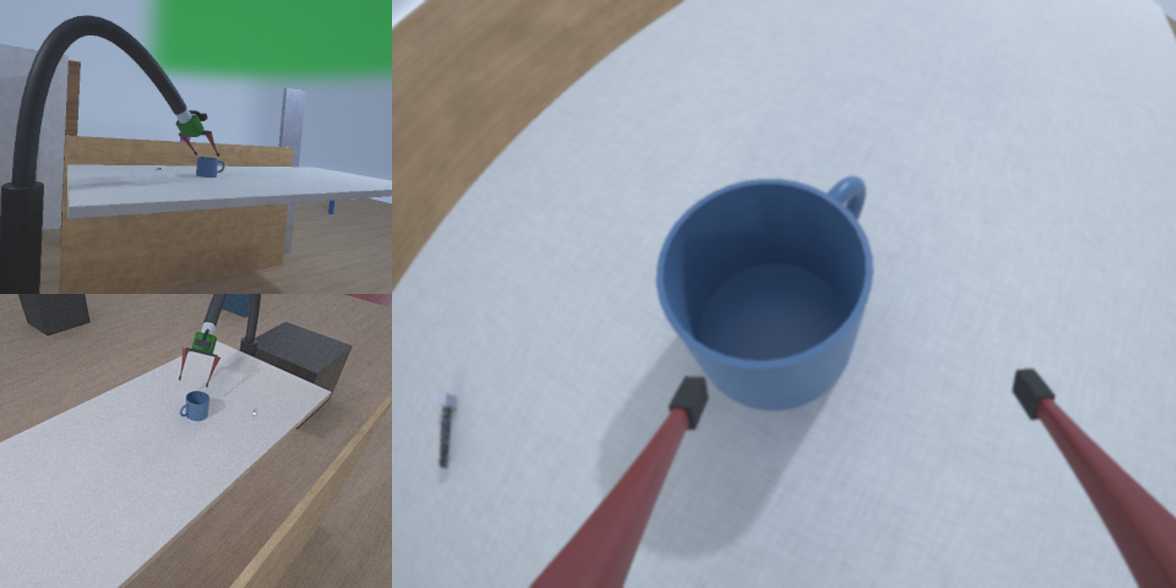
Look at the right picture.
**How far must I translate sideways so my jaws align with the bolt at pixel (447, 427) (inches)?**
10 inches to the left.

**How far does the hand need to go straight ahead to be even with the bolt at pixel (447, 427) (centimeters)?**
~3 centimeters.

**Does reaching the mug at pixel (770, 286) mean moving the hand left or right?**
Left.

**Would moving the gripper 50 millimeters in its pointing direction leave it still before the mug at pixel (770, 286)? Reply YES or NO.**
YES.

